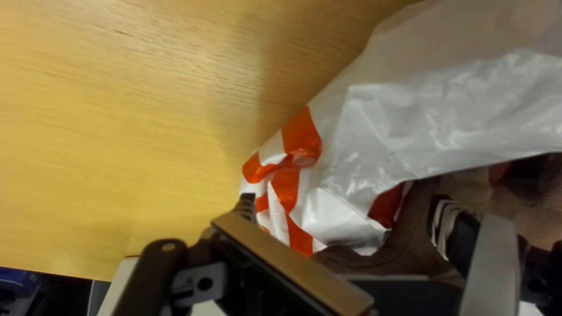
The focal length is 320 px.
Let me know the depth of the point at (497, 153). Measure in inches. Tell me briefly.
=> The point at (497, 153) has a depth from the camera of 5.3 in.
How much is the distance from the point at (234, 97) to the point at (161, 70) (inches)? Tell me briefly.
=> The Euclidean distance from the point at (234, 97) to the point at (161, 70) measures 2.3 in.
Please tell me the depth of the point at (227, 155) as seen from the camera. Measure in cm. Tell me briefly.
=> The point at (227, 155) is at a depth of 32.1 cm.
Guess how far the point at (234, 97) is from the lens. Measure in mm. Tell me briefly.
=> The range from the camera to the point at (234, 97) is 260 mm.
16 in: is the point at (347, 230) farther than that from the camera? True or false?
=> False
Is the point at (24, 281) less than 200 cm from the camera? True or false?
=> False
